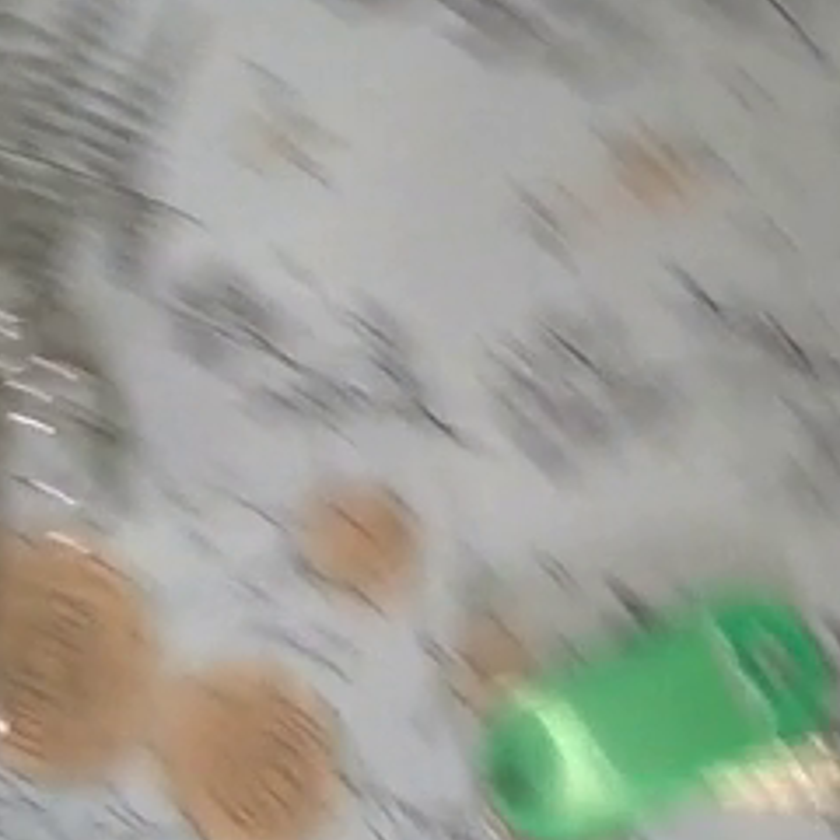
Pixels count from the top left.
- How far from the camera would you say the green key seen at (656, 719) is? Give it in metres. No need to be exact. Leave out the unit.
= 0.18
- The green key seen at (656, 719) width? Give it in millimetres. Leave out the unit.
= 23
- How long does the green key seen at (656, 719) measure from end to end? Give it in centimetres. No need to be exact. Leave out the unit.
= 5
